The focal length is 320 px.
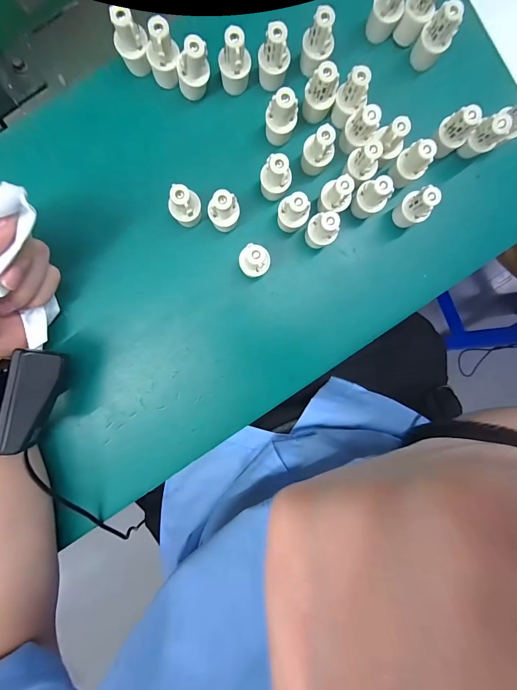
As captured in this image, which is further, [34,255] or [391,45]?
[391,45]

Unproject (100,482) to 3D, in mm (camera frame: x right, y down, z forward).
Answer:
(-138, 120, 280)

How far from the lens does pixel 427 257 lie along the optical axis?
283mm

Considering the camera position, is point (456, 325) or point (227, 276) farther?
point (456, 325)

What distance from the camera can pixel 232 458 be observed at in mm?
366

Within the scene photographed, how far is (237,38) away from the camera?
0.22m

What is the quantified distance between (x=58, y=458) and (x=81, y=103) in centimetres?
29.0

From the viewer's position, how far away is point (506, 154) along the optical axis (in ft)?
0.89

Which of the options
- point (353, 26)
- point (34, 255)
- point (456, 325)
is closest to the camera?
point (34, 255)

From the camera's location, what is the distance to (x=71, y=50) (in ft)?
0.83

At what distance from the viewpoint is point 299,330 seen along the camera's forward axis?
0.28 meters

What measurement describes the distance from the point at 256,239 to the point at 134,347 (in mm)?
138

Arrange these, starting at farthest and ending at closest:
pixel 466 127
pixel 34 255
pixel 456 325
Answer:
pixel 456 325 → pixel 466 127 → pixel 34 255

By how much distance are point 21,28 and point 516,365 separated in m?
1.32

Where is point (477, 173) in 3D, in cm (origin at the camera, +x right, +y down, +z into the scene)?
(19.0, -14.9, 27.8)

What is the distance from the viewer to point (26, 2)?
257mm

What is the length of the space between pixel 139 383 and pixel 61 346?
6.7 centimetres

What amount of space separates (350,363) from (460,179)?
28.6 cm

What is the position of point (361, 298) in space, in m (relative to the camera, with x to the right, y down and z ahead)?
(0.090, -0.041, 0.278)

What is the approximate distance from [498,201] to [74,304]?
37.6 centimetres

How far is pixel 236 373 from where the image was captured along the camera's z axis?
280 mm

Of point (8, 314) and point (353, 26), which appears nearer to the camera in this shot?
point (8, 314)

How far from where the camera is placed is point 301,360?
0.28 metres
